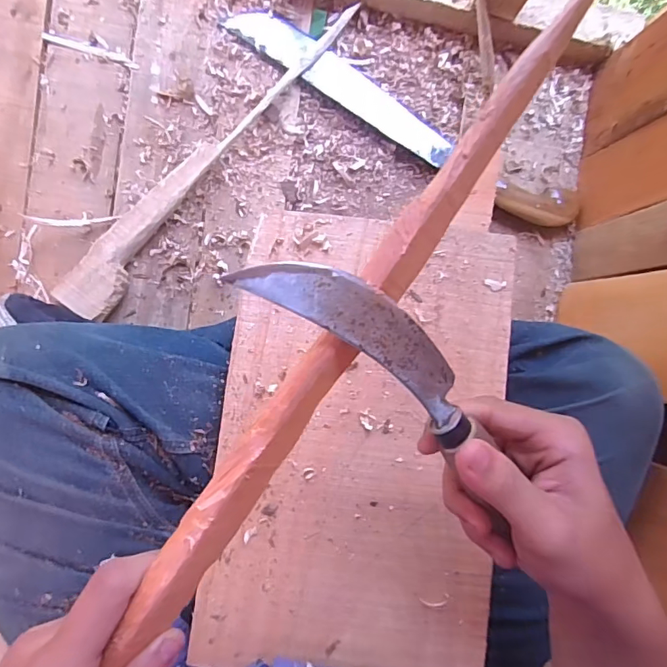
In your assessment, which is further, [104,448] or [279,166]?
[279,166]

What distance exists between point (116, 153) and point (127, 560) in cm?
43.6

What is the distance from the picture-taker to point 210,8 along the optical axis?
508 mm

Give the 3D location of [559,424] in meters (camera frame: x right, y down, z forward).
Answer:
(0.108, 0.043, 0.224)

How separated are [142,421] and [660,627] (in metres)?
0.312

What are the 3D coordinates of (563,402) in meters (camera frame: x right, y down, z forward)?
(0.174, 0.052, 0.355)

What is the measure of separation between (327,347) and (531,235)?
0.456 meters

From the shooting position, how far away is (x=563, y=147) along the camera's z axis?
0.567 meters

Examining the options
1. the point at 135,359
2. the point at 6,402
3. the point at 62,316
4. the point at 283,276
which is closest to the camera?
the point at 283,276

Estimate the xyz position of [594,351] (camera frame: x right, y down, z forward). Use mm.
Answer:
(204, 14, 367)

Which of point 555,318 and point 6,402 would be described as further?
point 555,318

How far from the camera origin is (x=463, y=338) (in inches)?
13.75

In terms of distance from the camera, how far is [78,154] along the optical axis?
1.634 ft

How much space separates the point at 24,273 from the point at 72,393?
0.264 meters

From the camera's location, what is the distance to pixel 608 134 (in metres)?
0.520

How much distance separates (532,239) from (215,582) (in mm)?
484

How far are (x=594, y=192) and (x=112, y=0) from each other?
55.4 centimetres

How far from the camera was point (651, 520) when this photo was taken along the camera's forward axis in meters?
0.377

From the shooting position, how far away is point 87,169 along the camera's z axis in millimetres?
499

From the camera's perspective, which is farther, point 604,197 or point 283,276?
point 604,197

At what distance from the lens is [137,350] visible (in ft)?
1.139

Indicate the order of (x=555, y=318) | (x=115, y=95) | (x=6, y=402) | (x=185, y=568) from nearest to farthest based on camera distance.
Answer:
(x=185, y=568)
(x=6, y=402)
(x=115, y=95)
(x=555, y=318)

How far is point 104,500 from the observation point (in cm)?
30.5
